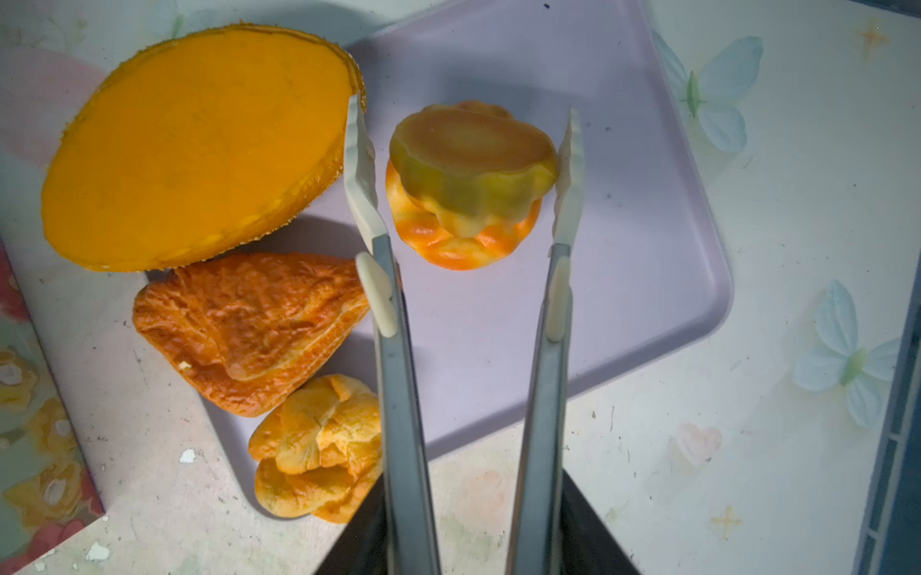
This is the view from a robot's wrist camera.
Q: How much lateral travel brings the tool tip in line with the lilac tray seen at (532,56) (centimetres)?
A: 4.9 cm right
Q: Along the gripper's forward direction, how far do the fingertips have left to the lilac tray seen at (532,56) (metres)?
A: 0.220 m
